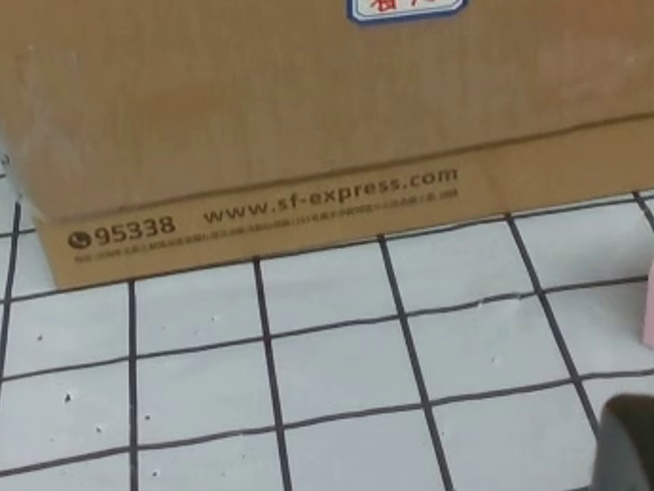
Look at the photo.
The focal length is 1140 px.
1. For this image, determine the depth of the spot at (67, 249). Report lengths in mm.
414 mm.
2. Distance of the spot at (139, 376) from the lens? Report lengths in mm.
397 mm.
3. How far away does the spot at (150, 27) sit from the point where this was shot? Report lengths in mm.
351 mm.
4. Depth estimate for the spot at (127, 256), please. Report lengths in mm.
422 mm.
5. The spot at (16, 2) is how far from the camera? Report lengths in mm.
338 mm.
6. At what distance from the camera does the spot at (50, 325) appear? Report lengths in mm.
420 mm.
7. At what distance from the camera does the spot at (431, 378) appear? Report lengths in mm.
385 mm.
